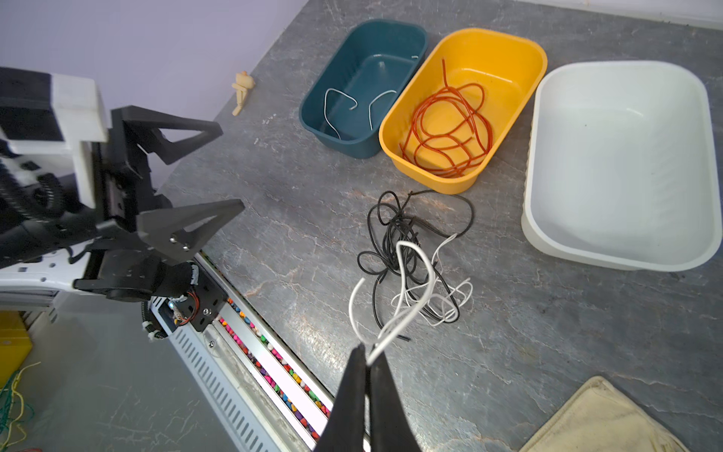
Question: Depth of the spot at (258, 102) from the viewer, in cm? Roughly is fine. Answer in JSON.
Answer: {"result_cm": 60}

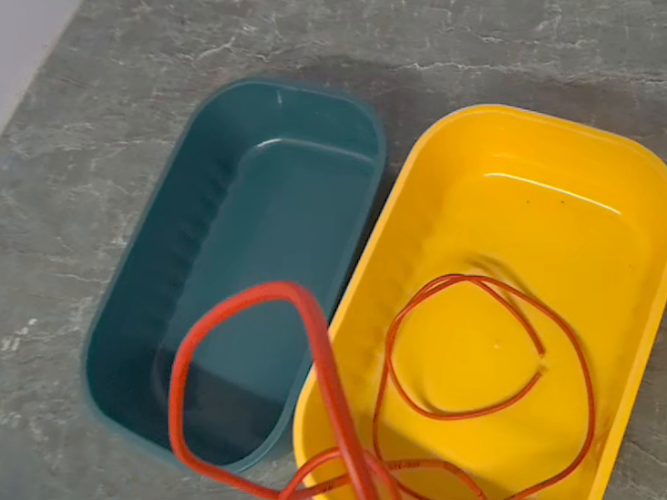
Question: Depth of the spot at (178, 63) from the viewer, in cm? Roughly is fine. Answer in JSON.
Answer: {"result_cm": 58}

